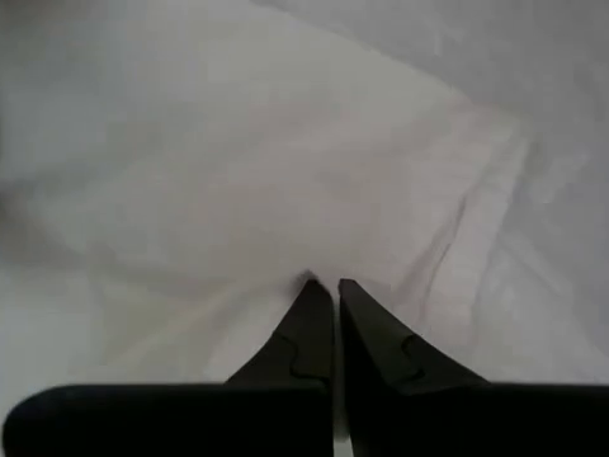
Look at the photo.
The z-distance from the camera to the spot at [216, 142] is 17.6 cm.
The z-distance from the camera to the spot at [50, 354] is 18.2 cm.
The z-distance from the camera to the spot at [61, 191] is 17.8 cm.
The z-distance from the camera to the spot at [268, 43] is 17.4 cm.
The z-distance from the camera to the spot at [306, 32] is 17.4 cm.
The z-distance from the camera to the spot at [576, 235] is 17.6 cm.
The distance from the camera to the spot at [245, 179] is 17.7 cm.
